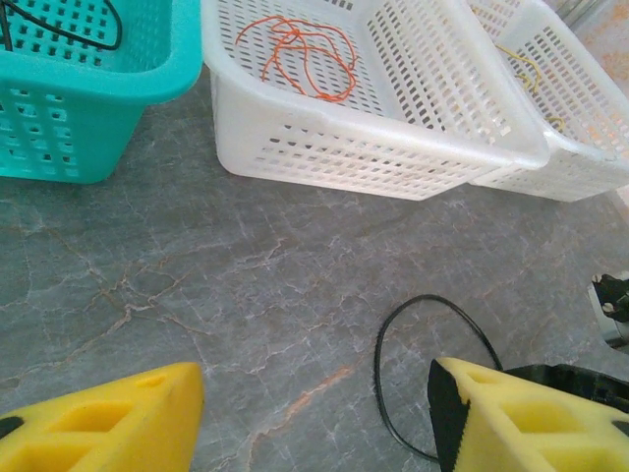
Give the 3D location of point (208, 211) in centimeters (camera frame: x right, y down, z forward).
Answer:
(-6.7, -1.7, 25.8)

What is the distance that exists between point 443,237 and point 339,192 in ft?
0.357

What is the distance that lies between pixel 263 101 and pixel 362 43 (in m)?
0.341

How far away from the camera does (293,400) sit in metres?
0.218

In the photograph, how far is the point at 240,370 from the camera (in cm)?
21.4

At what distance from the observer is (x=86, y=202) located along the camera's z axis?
8.85 inches

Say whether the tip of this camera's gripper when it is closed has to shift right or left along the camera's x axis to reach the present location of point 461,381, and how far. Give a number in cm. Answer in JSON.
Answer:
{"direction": "right", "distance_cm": 2.9}

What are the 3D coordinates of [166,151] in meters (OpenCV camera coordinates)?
(-0.100, -0.059, 0.268)

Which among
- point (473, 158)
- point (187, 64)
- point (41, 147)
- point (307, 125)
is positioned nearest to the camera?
point (187, 64)

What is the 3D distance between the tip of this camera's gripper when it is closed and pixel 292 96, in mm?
136

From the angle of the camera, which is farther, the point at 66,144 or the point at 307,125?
the point at 307,125

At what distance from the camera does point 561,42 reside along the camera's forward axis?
543 mm

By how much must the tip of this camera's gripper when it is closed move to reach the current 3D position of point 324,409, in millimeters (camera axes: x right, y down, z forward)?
(8, 66, 130)

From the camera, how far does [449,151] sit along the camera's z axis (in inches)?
8.92

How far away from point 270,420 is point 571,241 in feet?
1.396

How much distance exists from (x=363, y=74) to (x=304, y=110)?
0.279 metres

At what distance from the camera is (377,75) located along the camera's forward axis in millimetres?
437

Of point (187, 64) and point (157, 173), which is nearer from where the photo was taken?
point (187, 64)

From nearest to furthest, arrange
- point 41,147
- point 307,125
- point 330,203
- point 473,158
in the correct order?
point 41,147, point 307,125, point 473,158, point 330,203

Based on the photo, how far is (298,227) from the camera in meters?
0.285

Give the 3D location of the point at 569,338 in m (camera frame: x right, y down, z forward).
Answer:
(0.243, 0.095, 0.358)

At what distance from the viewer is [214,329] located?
22.0cm

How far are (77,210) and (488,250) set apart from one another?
13.58 inches

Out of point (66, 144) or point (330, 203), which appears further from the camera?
point (330, 203)

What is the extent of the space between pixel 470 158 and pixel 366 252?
104 mm

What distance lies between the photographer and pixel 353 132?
199 millimetres

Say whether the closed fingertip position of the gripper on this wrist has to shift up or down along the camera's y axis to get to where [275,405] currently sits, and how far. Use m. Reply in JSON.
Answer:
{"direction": "down", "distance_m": 0.058}
